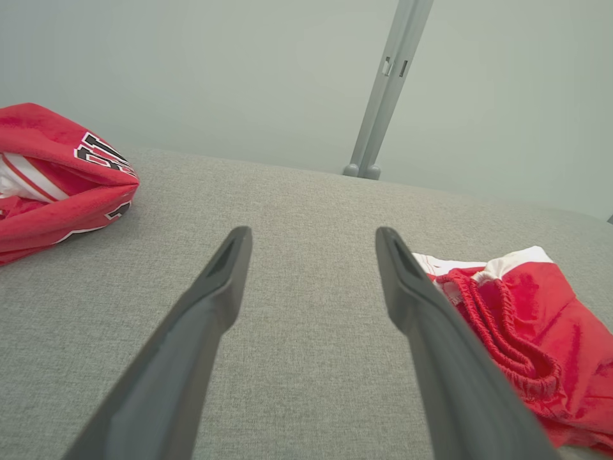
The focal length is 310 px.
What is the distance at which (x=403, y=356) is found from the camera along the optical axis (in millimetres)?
223

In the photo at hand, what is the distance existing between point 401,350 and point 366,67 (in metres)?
0.58

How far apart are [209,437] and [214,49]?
0.61 meters

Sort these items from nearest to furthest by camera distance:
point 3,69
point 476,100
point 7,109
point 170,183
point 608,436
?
point 608,436
point 7,109
point 170,183
point 3,69
point 476,100

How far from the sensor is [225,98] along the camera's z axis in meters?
0.62

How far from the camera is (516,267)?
273mm

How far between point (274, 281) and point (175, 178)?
0.18 m

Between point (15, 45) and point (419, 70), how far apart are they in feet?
2.51

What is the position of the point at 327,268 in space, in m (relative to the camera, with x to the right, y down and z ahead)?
(0.019, 0.033, 0.278)

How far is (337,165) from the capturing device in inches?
29.54

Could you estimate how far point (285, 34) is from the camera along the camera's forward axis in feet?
1.85

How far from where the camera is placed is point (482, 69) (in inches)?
25.94

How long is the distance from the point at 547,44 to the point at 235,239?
86.4cm

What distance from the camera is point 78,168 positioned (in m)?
0.22

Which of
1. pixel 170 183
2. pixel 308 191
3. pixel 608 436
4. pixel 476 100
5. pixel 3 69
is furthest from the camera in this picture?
pixel 476 100

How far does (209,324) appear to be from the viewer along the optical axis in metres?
0.08

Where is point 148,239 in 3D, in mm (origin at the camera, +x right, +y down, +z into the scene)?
(-134, 8, 263)

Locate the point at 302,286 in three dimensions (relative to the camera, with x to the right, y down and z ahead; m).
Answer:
(-0.003, 0.046, 0.256)

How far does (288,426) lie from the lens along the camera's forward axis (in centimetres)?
18.0

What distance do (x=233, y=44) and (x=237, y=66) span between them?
3.8 cm

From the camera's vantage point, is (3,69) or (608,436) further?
(3,69)

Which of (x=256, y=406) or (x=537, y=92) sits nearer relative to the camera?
(x=256, y=406)
